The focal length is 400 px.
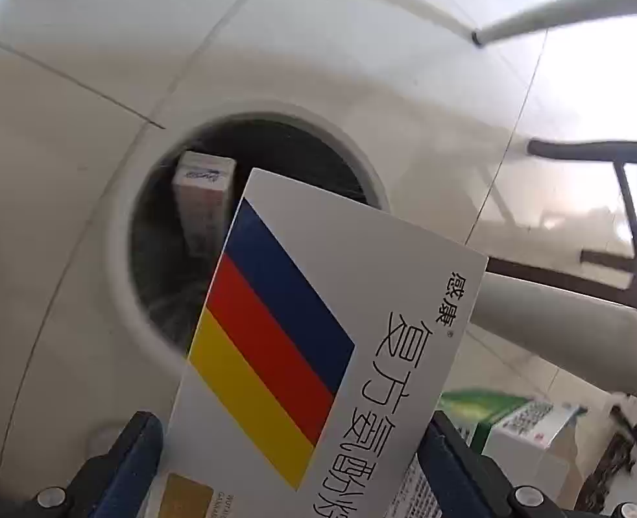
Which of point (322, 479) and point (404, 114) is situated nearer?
point (322, 479)

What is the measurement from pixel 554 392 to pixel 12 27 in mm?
1467

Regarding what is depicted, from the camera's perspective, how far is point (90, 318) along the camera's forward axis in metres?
0.487

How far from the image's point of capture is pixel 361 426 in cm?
9.8

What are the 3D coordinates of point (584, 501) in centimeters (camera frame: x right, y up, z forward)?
(122.7, -101.6, 122.7)

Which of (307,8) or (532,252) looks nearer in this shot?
(307,8)

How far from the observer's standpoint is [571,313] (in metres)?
0.290

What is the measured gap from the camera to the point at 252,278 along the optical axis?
97 mm

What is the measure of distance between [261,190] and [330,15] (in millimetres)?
624

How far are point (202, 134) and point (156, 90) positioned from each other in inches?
10.34

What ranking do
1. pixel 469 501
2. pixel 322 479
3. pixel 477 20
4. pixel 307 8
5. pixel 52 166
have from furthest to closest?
pixel 477 20
pixel 307 8
pixel 52 166
pixel 322 479
pixel 469 501

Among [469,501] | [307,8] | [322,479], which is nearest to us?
[469,501]

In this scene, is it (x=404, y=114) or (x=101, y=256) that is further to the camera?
(x=404, y=114)

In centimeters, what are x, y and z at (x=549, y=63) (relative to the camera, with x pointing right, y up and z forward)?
(60.3, 51.9, 81.8)

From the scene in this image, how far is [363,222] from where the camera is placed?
3.98 inches

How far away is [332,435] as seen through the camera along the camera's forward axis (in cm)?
9.8

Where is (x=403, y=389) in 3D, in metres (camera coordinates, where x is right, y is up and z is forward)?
(0.023, -0.034, 0.099)

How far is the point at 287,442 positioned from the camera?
96 mm

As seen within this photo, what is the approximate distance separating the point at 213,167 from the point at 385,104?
417 mm

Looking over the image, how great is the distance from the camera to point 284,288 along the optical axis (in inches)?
3.84

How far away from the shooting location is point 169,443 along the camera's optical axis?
95 mm

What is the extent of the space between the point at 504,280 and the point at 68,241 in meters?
0.541

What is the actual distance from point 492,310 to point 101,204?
49.7 centimetres
